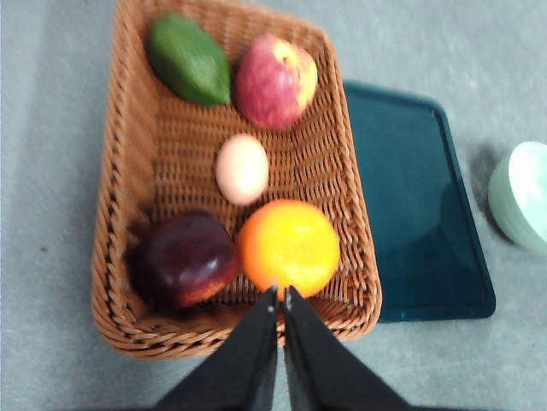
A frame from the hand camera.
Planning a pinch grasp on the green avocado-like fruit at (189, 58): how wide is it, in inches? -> 2 inches
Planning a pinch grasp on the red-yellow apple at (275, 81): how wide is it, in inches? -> 3 inches
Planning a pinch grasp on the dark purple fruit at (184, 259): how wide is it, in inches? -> 3 inches
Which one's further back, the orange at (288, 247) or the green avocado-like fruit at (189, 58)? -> The green avocado-like fruit
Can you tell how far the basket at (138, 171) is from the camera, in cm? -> 28 centimetres
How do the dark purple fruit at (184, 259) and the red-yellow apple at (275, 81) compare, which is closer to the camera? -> The dark purple fruit
